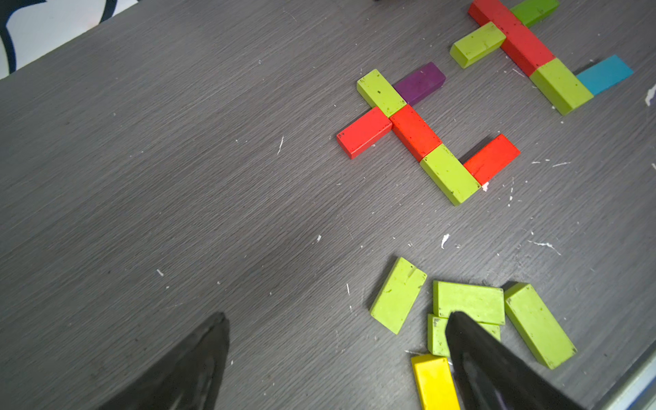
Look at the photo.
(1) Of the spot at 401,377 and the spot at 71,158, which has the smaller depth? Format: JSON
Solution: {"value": "spot at 401,377"}
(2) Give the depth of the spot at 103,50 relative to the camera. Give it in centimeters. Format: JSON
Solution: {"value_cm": 34.1}
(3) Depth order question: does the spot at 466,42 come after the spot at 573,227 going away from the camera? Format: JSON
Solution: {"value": true}
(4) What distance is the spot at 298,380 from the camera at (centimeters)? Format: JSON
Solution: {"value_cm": 21.6}
